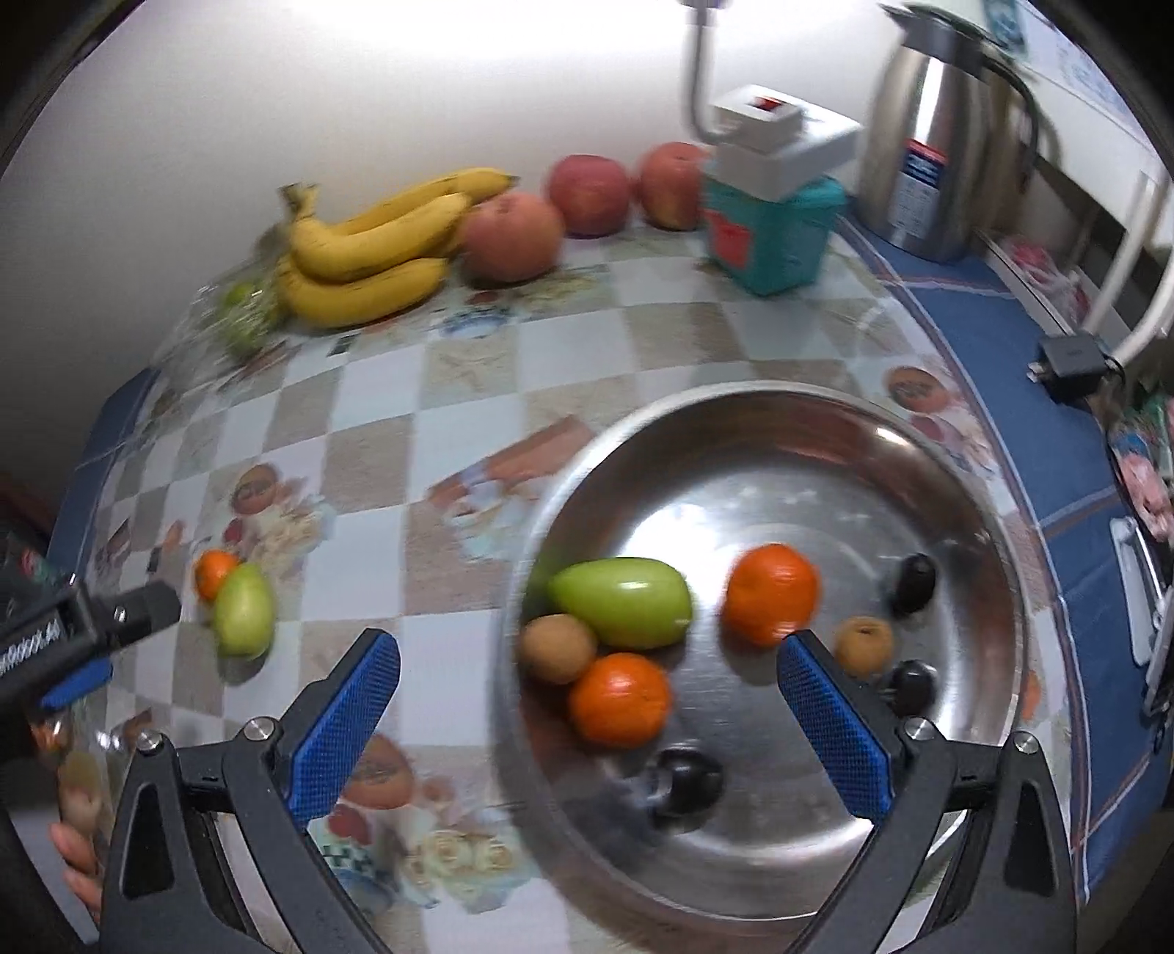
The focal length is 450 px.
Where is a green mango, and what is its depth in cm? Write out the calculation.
Position in the image: (624, 602)
Edge pixels: (555, 603), (691, 603)
Size in the image = 691 - 555 = 136 px
Actual size ≈ 5.1 cm
Depth = focal length × actual size / size in the image = 450 × 5.1 / 136 = 16.9 cm
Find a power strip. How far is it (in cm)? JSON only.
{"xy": [795, 152], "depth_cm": 16.9}
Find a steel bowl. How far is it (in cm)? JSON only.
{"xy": [844, 489], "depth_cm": 20.0}
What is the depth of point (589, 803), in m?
0.14
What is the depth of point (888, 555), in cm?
18.4
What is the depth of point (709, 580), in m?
0.19
